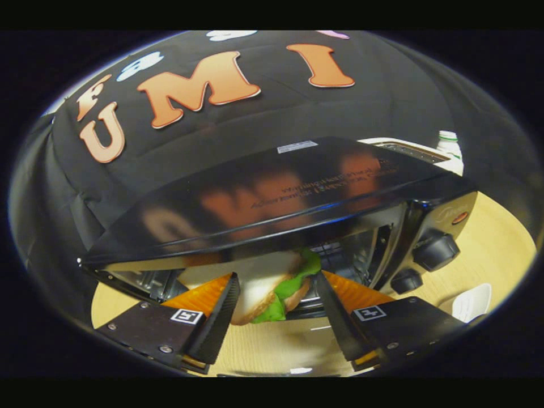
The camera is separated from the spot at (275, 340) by 16.1 cm.
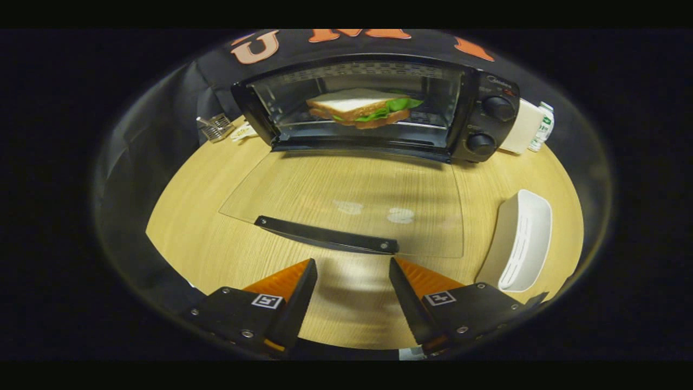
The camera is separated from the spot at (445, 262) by 15.4 cm.
